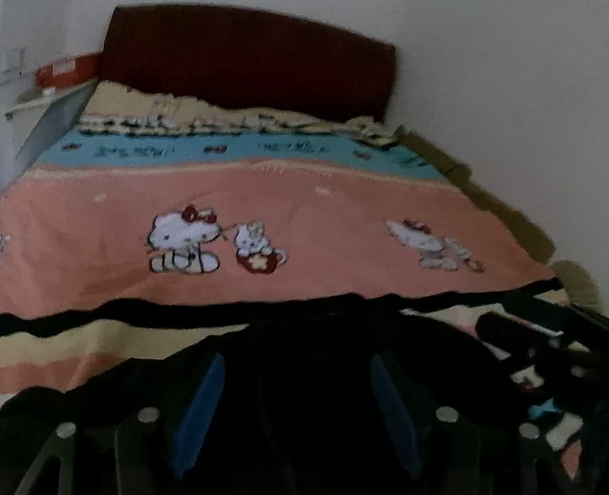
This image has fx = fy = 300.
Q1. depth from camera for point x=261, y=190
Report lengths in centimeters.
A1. 69.9cm

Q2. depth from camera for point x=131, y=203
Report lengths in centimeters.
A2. 54.2cm

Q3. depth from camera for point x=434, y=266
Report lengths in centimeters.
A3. 61.7cm

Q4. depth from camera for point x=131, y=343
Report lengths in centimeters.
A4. 28.5cm

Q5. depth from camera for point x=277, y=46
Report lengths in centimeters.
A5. 116.1cm

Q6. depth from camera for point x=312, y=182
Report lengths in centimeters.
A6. 80.6cm

